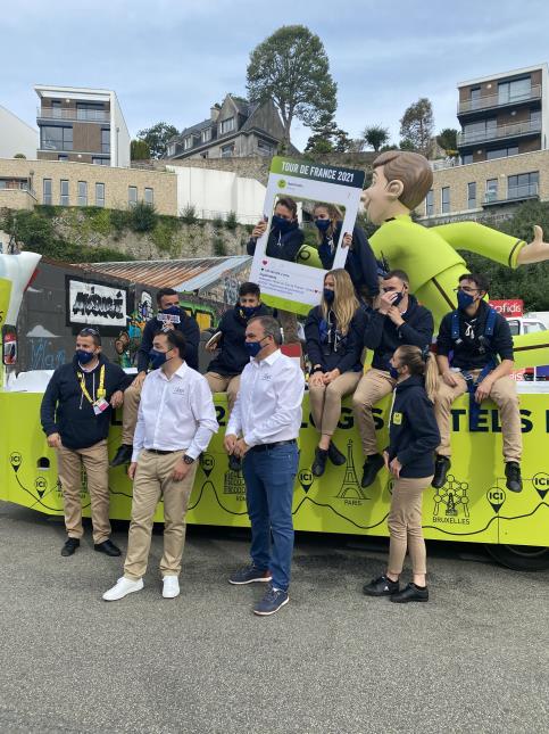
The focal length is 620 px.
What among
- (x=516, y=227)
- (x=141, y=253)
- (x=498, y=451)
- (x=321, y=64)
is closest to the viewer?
(x=498, y=451)

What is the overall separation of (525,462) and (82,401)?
345 centimetres

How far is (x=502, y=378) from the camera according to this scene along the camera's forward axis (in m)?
4.34

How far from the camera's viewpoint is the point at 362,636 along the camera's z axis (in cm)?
358

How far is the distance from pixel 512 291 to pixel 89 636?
31.8m

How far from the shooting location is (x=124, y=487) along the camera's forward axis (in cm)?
541

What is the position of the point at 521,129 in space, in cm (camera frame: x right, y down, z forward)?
(2044, -1969, 5128)

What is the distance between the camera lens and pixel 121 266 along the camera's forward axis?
25.8 metres

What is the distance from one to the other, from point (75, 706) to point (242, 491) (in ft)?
7.72

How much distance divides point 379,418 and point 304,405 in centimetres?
58

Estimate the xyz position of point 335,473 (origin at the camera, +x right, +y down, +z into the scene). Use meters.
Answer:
(0.47, 0.82, 4.77)

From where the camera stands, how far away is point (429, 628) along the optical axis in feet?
12.1

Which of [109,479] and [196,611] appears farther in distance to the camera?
[109,479]

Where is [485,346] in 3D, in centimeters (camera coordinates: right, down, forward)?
(153, -15, 446)

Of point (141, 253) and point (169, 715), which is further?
point (141, 253)

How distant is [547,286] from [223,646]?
103 feet

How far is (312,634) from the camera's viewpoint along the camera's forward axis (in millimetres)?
3613

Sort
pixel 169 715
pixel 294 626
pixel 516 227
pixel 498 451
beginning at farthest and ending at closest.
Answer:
pixel 516 227 → pixel 498 451 → pixel 294 626 → pixel 169 715

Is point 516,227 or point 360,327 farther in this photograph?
point 516,227

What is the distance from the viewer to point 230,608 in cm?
398

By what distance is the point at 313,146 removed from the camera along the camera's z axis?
60.9 m

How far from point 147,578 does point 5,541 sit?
5.47 feet

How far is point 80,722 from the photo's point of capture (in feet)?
9.01
